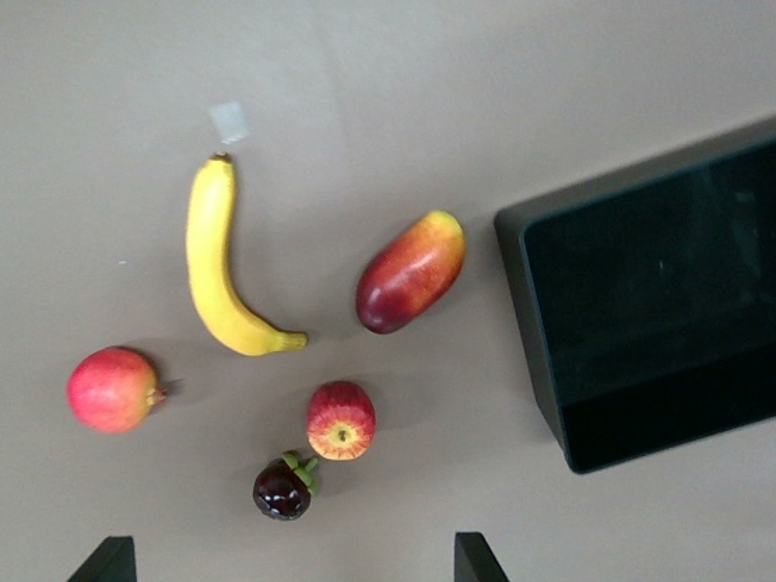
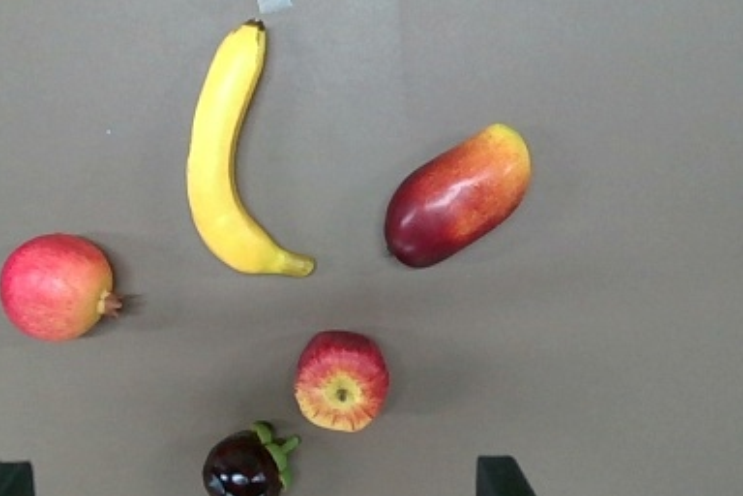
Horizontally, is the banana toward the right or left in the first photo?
Left.
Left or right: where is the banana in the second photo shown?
Left.
